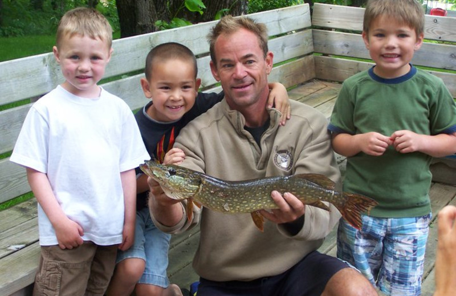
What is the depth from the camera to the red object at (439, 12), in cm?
1024.2
